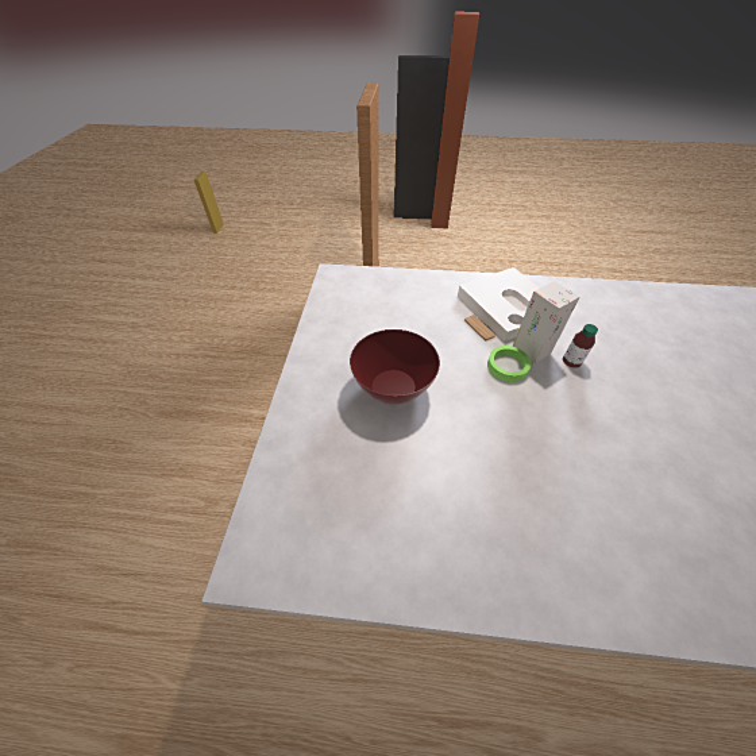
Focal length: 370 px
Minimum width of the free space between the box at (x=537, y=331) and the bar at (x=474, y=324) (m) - 0.05 metres
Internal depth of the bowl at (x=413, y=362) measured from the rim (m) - 0.09 metres
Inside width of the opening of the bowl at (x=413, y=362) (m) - 0.19 metres
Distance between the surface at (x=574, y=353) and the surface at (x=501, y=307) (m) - 0.22 metres
